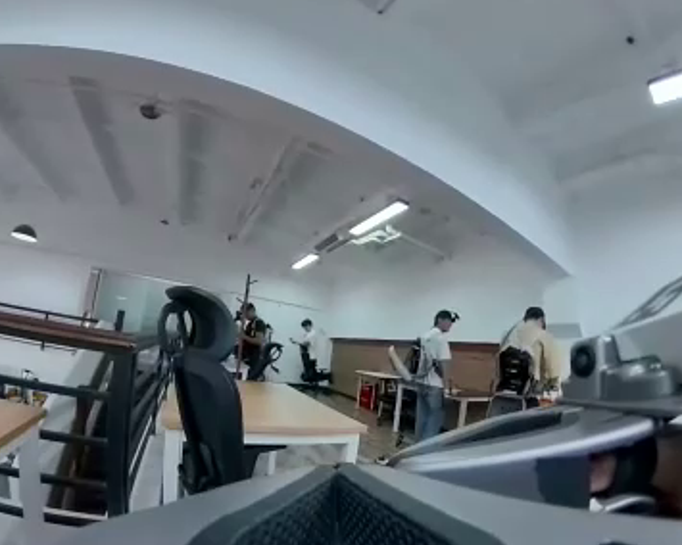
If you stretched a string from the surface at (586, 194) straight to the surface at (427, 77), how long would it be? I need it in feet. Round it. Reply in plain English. Around 8ft, point to point.
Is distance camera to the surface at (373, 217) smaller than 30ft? yes
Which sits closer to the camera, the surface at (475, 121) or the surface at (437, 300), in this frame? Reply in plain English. Going with the surface at (475, 121).
